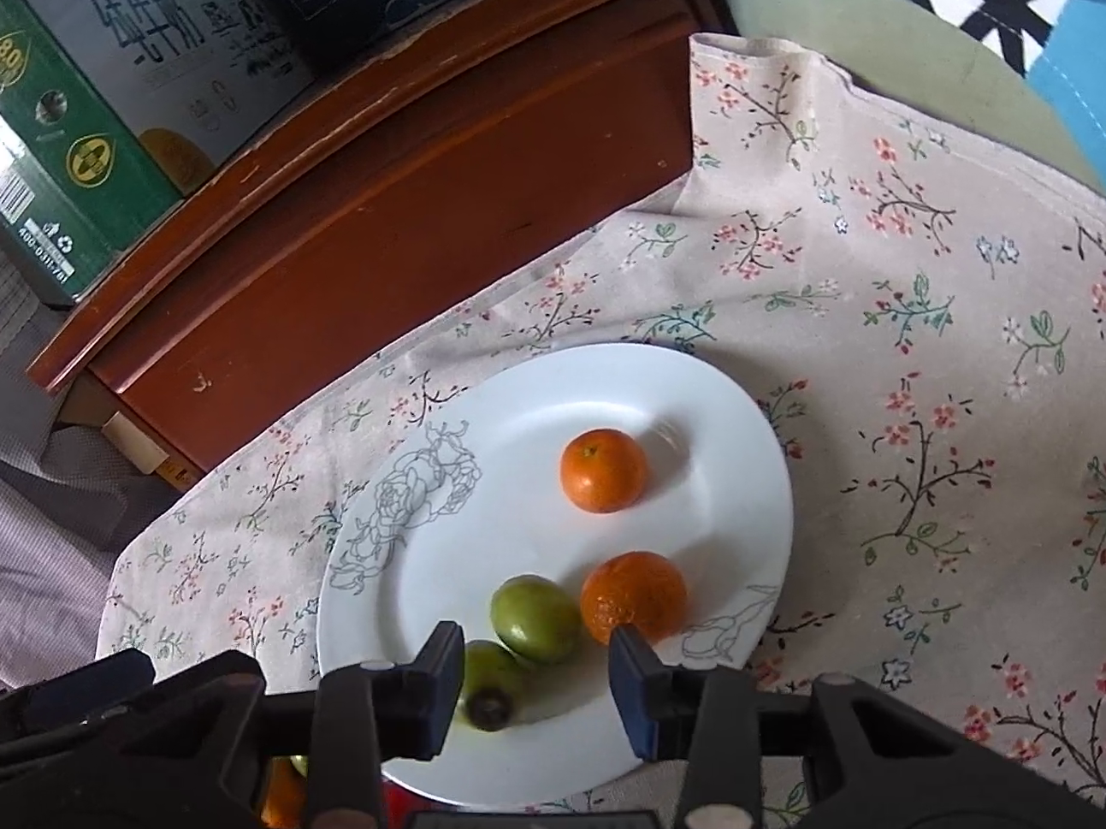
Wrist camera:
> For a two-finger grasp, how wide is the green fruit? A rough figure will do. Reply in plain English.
My estimate is 34 mm.
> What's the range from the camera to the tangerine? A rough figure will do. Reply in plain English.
The depth is 190 mm.
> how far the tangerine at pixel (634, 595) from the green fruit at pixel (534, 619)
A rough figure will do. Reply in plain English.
Roughly 36 mm in a straight line.
